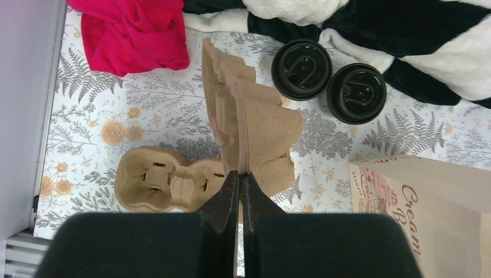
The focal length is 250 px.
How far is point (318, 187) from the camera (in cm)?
47.0
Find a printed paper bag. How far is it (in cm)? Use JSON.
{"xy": [432, 193], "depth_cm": 23.9}
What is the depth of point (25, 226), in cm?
50.2
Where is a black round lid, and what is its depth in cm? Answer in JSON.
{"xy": [302, 66], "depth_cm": 35.3}
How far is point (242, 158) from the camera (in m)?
0.14
